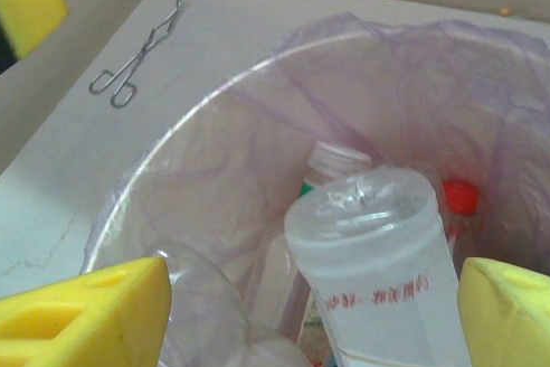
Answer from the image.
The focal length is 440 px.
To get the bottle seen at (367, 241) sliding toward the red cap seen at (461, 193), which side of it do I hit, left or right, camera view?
Left

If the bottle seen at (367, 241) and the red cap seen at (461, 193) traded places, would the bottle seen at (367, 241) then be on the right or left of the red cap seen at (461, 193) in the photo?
Right

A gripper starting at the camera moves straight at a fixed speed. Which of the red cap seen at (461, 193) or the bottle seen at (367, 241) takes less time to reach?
The bottle

